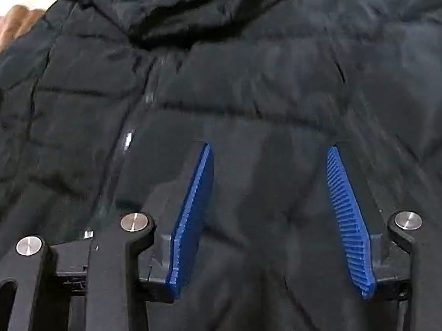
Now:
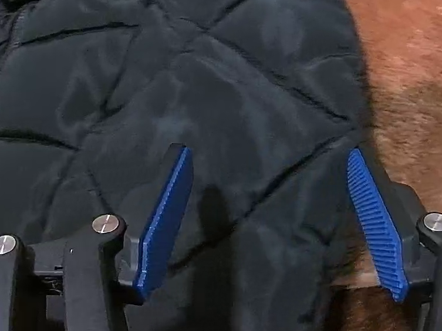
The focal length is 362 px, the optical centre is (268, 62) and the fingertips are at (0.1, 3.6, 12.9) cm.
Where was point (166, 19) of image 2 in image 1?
[368, 133]
